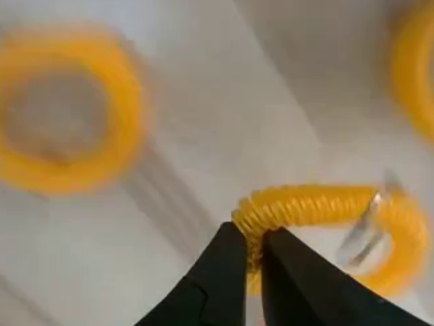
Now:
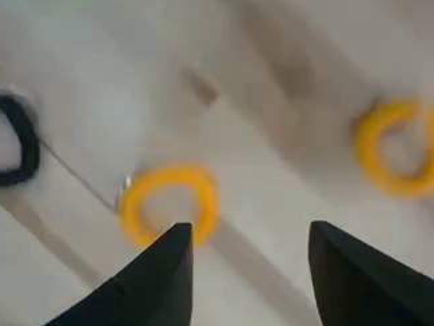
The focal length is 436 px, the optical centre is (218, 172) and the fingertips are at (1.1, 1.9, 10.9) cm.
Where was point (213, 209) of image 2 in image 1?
[135, 121]
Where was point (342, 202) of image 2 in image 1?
[348, 138]
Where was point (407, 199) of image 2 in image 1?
out of view
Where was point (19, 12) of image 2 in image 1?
out of view
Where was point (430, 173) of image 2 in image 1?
out of view
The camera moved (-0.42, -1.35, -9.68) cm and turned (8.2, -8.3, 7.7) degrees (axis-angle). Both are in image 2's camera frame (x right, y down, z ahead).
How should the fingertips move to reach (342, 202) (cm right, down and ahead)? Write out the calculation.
Same point in image 1: (348, 138)
Lens distortion: small
With the camera's turn undone = (348, 138) rotated by (-8.2, 8.3, -7.7) degrees = (418, 178)
Shift in x = 418 - 342 = 76 px
Pixels from centre = 418 - 218 = 200 px
Depth = (focal length × move right - pixels from centre × move ahead) / shift = (436 × (-0.42) - 200 × (-9.68)) / 76 = (-183.12 - (-1936)) / 76 = 1752.88 / 76 = 23.1 cm
Right of the camera = (x - centre x) × depth / focal length = (342 - 218) × 23.1 / 436 = 6.6 cm
Down from the camera = (y - centre y) × depth / focal length = (202 - 172) × 23.1 / 436 = 1.6 cm
Offset = (right, down, depth) - fingertips = (6.6, 1.6, 23.1) - (1.1, 1.9, 10.9) = (5.5, -0.3, 12.2) cm
Between the fingers? no
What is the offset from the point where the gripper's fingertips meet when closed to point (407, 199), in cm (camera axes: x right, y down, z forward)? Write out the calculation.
Same point in image 1: out of view, so can't triangulate
Estimated depth ≈ 23.0 cm
Right of the camera ≈ 10.1 cm
Down from the camera ≈ 1.5 cm
Offset = (right, down, depth) - fingertips = (10.1, 1.5, 23.0) - (1.1, 1.9, 10.9) = (9.0, -0.4, 12.1) cm
Between the fingers? no
